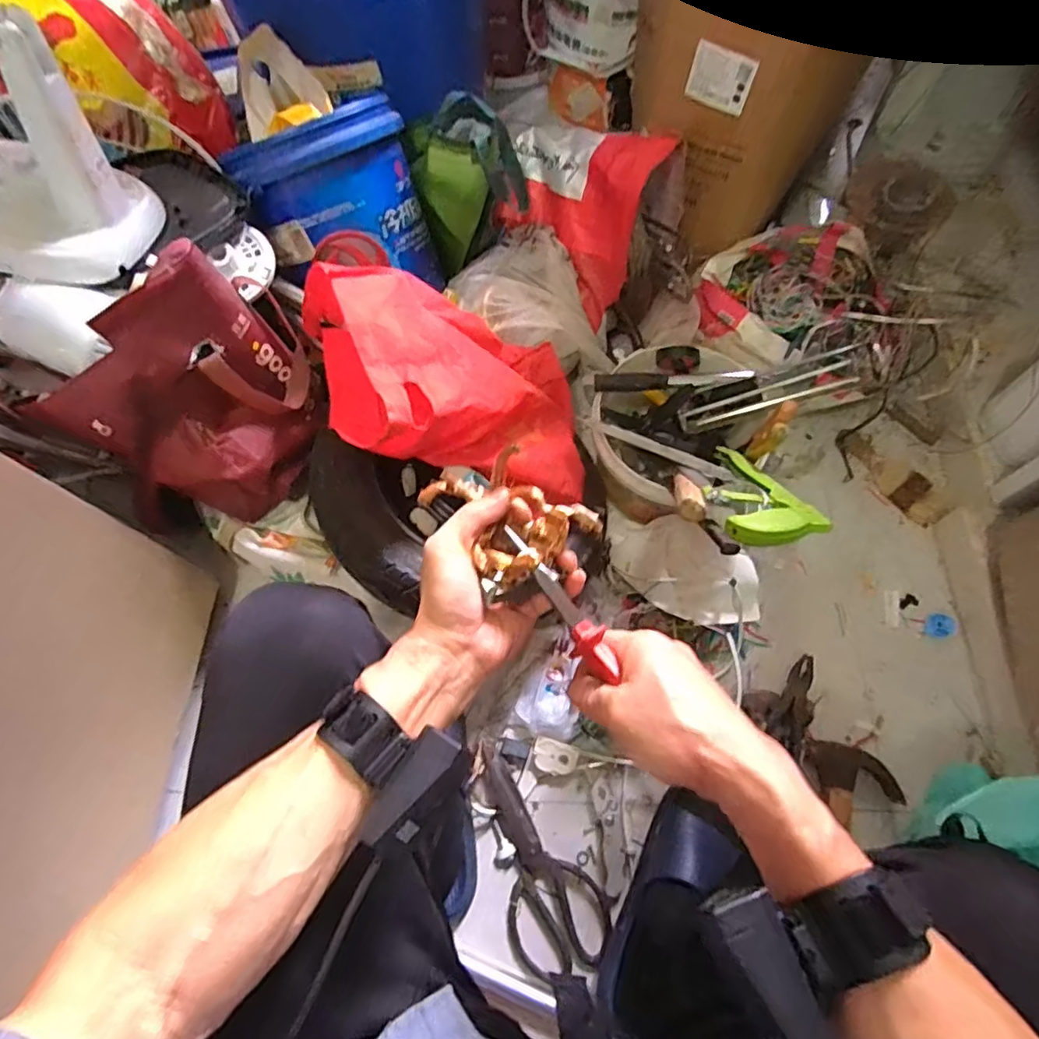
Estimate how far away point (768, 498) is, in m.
0.651
